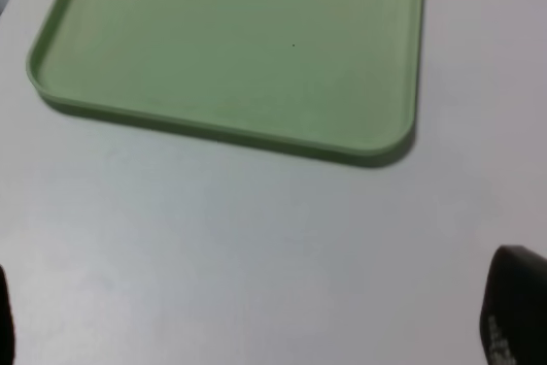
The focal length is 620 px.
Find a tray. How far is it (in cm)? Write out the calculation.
Pixel: (245, 21)
Edge pixels: (54, 7), (419, 29)
Size in the image = √((419 − 54)² + (29 − 7)²) = 366 px
True size ≈ 26.0 cm
Distance from the camera = focal length × true size / size in the image = 620 × 26.0 / 366 = 44.0 cm
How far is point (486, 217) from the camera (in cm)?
37.3
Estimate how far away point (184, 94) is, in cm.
41.7
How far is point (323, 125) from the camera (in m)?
0.405
